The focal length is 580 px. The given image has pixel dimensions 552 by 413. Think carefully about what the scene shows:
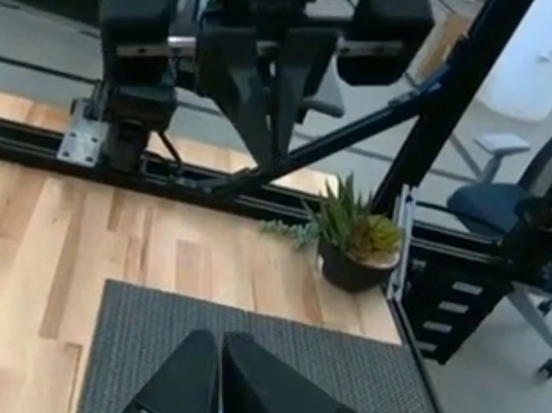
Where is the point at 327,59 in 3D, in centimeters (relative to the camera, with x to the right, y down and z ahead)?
(2.7, -8.3, 34.6)

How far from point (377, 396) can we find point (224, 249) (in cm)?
24.7

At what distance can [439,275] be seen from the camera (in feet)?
2.895

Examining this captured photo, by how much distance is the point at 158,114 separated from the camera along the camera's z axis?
0.694m

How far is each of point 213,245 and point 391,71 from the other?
1.266 feet

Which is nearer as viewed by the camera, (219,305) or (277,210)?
(219,305)

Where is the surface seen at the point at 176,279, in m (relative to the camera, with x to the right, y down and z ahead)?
(-0.112, 0.082, 0.637)

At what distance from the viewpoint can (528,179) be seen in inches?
96.98

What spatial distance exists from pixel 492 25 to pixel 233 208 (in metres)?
0.359

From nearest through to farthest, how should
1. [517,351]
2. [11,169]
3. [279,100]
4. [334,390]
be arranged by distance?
[279,100] < [334,390] < [11,169] < [517,351]

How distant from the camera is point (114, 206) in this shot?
702mm

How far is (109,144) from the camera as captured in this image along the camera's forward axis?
2.360 feet

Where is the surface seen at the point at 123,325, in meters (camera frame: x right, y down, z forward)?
(-0.152, 0.118, 0.552)

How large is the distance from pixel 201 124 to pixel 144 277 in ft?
7.056

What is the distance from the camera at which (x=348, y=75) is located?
0.385 metres

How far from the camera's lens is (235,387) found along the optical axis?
85 mm

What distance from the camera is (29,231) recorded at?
608 millimetres

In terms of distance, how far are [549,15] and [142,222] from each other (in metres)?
3.806

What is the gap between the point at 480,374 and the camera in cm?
206.2

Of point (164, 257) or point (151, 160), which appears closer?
point (164, 257)

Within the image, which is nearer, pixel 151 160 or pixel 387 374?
pixel 387 374

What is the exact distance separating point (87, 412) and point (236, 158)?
510 millimetres

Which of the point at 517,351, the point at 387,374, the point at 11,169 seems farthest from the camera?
the point at 517,351
